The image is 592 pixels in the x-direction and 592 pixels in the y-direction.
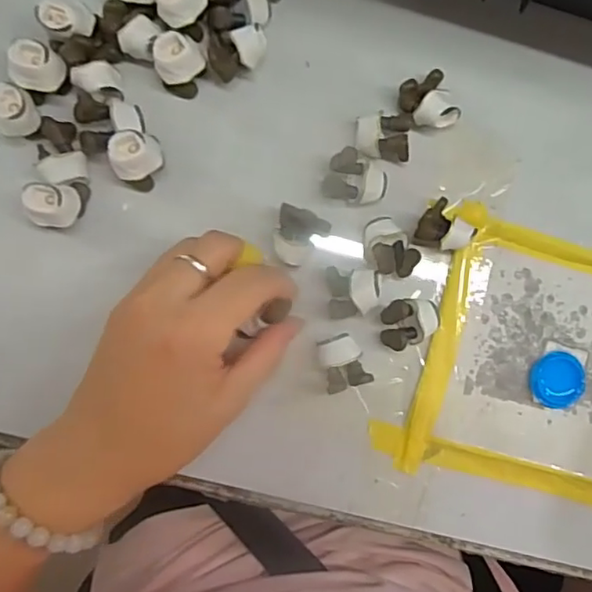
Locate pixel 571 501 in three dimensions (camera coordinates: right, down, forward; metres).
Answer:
(0.150, 0.112, 0.296)

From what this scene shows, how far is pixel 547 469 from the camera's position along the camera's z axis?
29.6 centimetres

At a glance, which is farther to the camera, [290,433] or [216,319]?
[290,433]

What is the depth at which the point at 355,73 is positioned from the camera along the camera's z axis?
313 mm

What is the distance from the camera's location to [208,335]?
24.3 centimetres

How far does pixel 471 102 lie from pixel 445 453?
0.612 ft

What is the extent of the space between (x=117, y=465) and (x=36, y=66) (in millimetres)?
182

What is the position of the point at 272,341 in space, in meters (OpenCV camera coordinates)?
(-0.008, 0.022, 0.287)

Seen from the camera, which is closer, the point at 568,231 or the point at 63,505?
the point at 63,505

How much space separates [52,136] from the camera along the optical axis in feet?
0.987

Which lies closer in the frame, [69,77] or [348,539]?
[69,77]

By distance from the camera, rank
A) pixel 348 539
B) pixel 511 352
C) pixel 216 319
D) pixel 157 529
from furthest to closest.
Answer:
pixel 157 529
pixel 348 539
pixel 511 352
pixel 216 319

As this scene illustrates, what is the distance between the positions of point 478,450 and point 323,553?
127mm

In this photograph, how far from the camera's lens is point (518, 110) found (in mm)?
306

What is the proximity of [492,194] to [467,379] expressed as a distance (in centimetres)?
10.0

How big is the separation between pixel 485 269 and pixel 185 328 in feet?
0.519

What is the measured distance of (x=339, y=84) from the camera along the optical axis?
12.32 inches

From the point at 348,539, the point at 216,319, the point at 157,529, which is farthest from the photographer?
the point at 157,529

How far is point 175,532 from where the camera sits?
40.3cm

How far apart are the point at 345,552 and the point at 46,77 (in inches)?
12.03

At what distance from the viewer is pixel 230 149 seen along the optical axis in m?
0.314

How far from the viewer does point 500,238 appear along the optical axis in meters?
0.303

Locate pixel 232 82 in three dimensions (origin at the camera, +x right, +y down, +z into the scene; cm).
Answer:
(-2.9, -10.8, 31.5)
